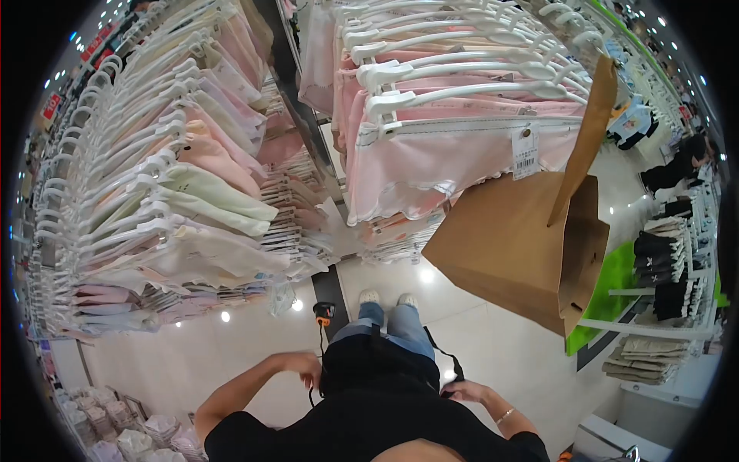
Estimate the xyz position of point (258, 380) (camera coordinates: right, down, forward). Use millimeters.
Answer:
(-203, 249, 327)

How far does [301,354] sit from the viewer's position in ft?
1.23

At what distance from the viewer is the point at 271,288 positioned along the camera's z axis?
3.997ft

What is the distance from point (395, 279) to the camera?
1.26 metres

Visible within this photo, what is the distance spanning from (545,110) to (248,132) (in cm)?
36.7

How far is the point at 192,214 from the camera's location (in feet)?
0.54

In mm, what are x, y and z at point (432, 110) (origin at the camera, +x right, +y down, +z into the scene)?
(41, -91, 146)

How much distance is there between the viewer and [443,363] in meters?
0.59

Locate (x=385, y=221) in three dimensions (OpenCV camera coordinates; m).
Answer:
(0.023, -0.034, 0.457)

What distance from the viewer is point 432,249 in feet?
1.16

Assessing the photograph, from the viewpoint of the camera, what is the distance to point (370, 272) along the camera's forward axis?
1261 millimetres

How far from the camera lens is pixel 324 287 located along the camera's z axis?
1.21m

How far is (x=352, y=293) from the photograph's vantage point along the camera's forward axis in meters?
1.25

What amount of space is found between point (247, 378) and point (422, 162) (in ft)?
1.37
